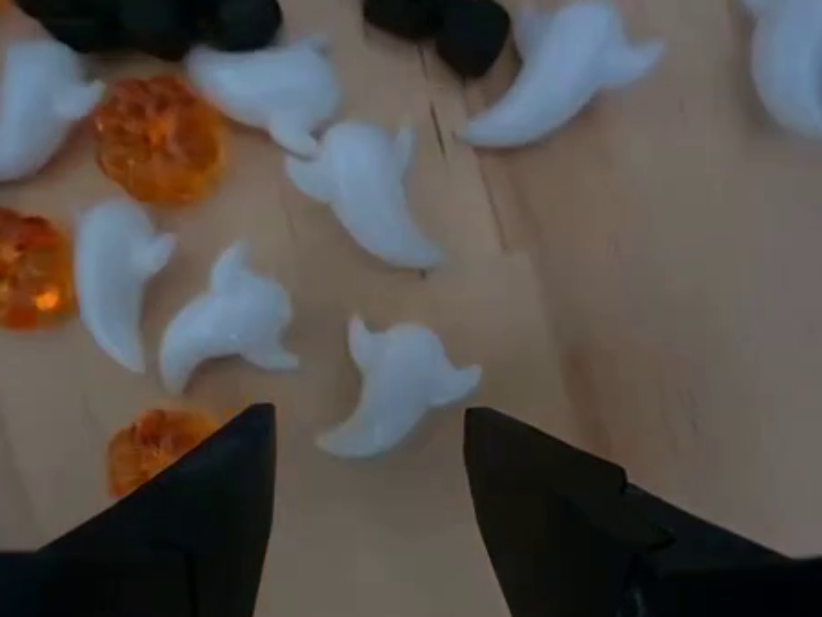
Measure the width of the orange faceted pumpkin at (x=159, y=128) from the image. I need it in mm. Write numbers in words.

Twenty-three millimetres.

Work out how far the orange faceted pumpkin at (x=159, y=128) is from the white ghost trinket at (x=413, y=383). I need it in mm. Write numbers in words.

Sixty-nine millimetres.

